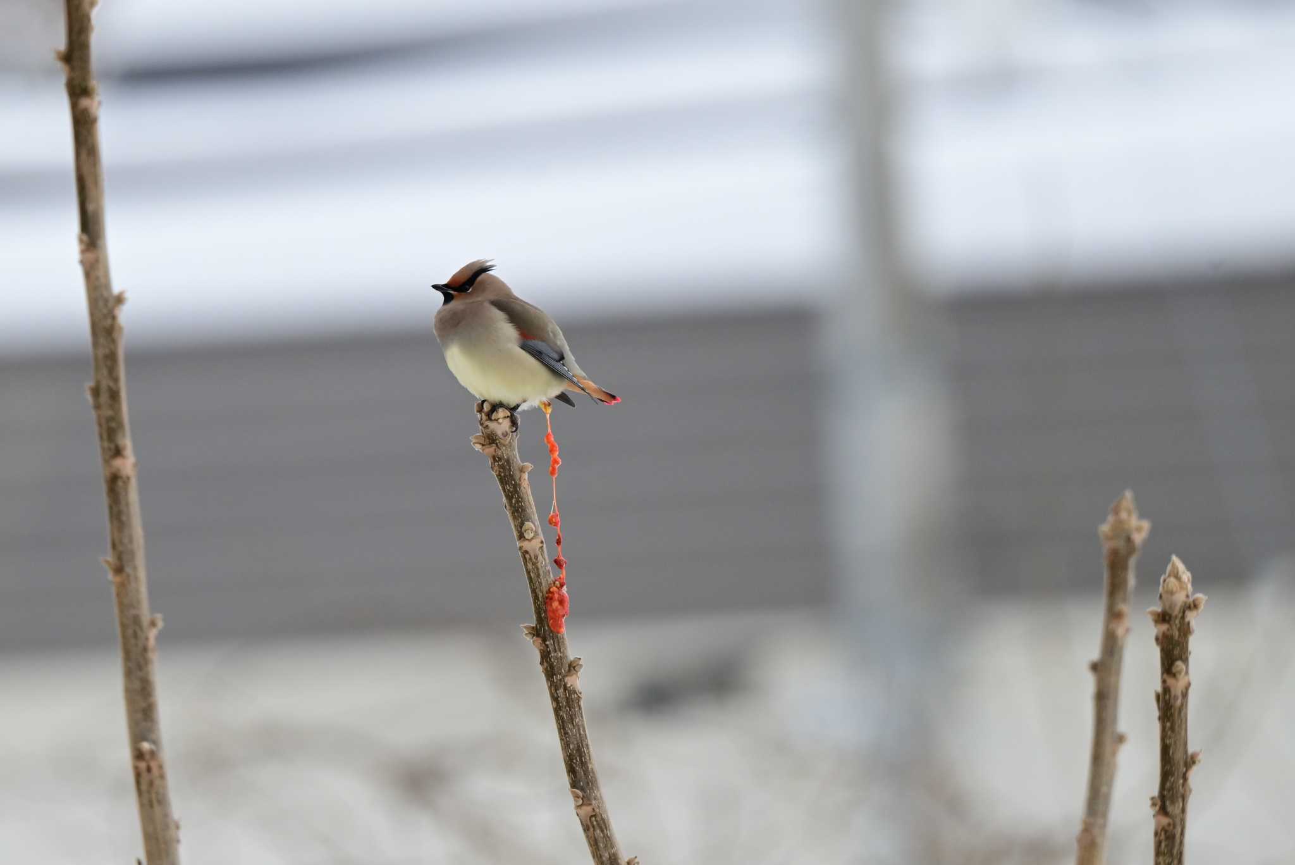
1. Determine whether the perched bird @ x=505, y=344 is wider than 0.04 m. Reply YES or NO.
YES
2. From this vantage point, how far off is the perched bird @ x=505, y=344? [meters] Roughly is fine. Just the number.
1.4
